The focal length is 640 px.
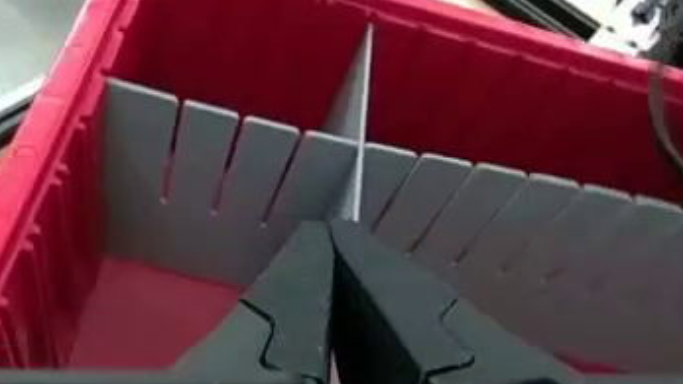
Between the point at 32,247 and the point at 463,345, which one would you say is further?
the point at 32,247

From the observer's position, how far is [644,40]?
770 millimetres

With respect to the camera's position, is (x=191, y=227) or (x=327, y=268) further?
(x=191, y=227)

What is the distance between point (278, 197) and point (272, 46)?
8.3 cm

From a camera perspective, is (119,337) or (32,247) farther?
(119,337)

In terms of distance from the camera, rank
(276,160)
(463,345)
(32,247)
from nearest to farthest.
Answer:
(463,345)
(32,247)
(276,160)

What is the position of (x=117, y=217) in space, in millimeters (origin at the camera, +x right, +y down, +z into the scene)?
(-113, 13, 312)

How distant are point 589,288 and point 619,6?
0.570m

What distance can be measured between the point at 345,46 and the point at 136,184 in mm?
125

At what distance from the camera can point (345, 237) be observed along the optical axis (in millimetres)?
97

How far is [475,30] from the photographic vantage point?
324 mm

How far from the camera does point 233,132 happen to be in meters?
0.266

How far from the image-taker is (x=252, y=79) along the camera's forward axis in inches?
13.40

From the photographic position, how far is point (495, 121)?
14.40 inches

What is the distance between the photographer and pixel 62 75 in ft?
0.742

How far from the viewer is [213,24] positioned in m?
0.313

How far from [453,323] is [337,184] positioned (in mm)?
217

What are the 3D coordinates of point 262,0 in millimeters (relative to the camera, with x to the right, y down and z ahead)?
(-39, -94, 304)

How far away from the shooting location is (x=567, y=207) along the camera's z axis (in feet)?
0.999

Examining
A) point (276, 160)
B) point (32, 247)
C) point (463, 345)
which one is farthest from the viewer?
point (276, 160)

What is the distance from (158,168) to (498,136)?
195mm

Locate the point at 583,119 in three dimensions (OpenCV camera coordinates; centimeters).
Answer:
(13.2, -4.1, 36.4)

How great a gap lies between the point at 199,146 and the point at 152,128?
22mm
